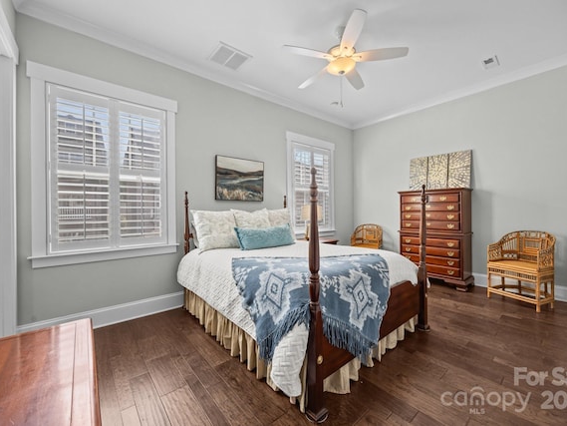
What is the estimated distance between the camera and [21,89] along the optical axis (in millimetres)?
2410

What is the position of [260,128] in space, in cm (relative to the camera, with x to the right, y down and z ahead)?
(-34, -131, 403)

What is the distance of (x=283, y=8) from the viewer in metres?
2.37

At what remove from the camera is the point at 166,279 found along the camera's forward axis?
3167mm

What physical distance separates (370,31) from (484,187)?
280 cm

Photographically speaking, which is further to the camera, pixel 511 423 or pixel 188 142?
pixel 188 142

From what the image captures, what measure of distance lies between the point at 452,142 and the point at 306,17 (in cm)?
302

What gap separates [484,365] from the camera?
1839 millimetres

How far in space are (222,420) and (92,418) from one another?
108 centimetres

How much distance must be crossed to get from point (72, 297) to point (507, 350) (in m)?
3.93

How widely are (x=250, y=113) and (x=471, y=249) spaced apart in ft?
12.9

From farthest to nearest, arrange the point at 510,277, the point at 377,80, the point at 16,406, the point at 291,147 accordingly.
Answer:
the point at 291,147
the point at 377,80
the point at 510,277
the point at 16,406

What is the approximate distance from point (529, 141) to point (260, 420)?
4.41 meters

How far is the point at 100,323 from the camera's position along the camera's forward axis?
2.73m

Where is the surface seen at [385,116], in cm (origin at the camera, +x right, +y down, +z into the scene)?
(196, -185, 484)

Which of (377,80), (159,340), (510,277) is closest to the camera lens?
(159,340)

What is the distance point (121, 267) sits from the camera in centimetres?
288

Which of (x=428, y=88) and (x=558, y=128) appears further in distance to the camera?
(x=428, y=88)

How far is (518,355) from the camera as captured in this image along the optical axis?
194 centimetres

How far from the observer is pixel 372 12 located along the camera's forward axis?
234 cm

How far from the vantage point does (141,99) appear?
9.80 ft

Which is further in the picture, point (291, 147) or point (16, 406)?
point (291, 147)

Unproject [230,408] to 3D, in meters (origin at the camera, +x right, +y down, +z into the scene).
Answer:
(-0.31, 1.17, 1.57)
